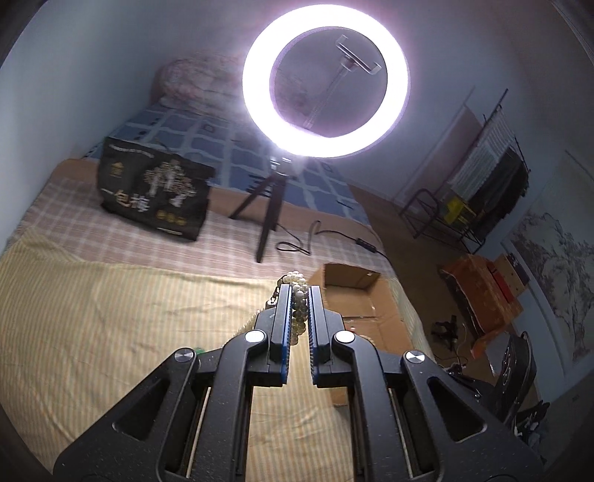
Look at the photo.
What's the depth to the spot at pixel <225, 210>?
50.9 cm.
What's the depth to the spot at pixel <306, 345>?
35.5 cm.
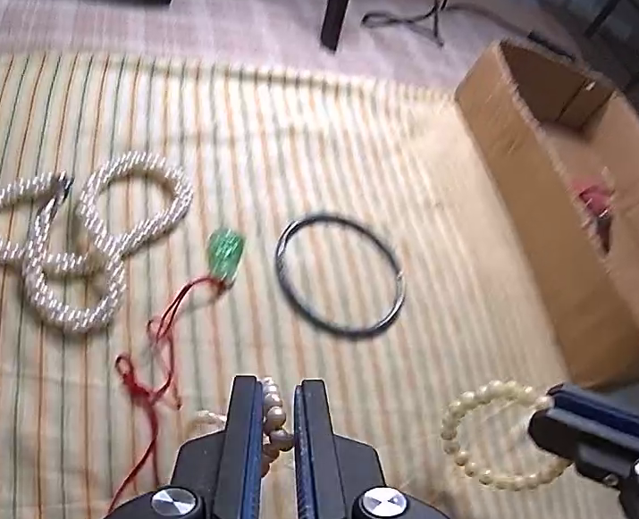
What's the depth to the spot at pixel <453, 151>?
38.3 cm.
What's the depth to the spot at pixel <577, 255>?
30.0 cm.
